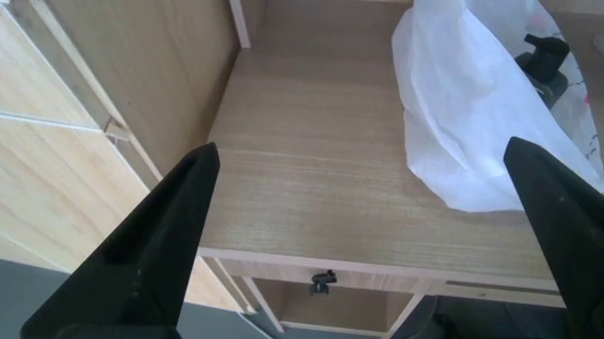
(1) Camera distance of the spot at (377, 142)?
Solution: 0.472 m
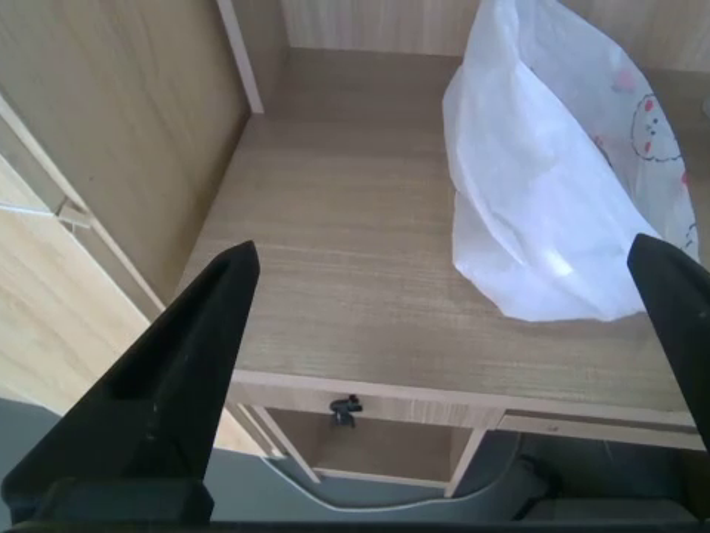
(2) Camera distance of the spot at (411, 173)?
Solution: 0.528 m
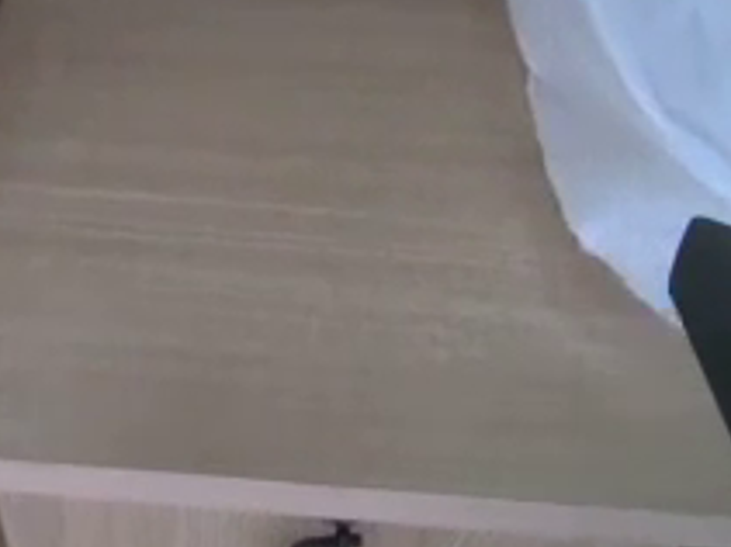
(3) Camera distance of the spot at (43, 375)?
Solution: 0.419 m
